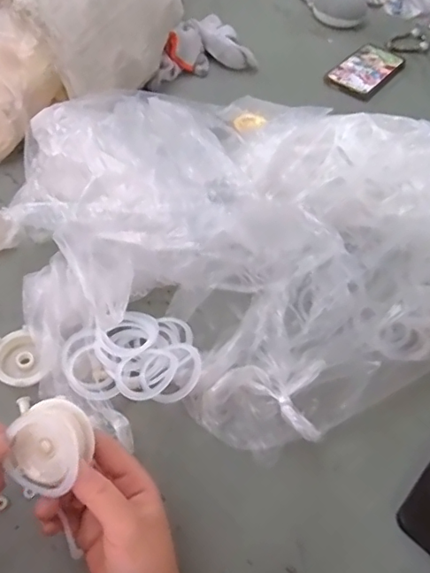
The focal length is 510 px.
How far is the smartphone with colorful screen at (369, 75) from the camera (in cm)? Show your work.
Endpoints: (325, 79), (404, 60)
Actual span ≈ 13.6 cm
Span in the image = sqrt((404 - 325)^2 + (79 - 60)^2) = 81 px
Depth = focal length * actual span / span in the image = 510 * 13.6 / 81 = 85.6 cm
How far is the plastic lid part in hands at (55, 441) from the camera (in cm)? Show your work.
Endpoints: (51, 398), (51, 498)
Actual span ≈ 6.4 cm
Span in the image = 498 - 398 = 100 px
Depth = focal length * actual span / span in the image = 510 * 6.4 / 100 = 32.6 cm
